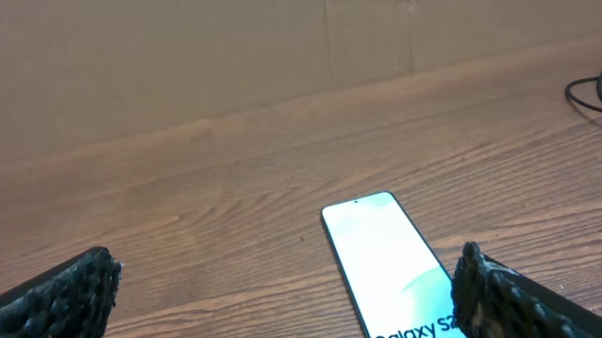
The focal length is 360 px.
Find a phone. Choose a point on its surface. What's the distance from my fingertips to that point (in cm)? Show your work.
Where the fingertips would meet: pixel (286, 267), depth ≈ 9.5 cm
Phone: pixel (394, 273), depth ≈ 27.7 cm
Ahead = object depth - fingertip depth = 27.7 - 9.5 = 18.2 cm
Right of the fingertips ≈ 8.3 cm
Down from the fingertips ≈ 7.0 cm
Straight-line distance = √(ahead² + right² + down²) = √(18.2² + 8.3² + 7.0²) = 21.2 cm
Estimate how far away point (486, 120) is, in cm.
46.3
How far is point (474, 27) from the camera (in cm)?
62.6
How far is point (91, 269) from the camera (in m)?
0.086
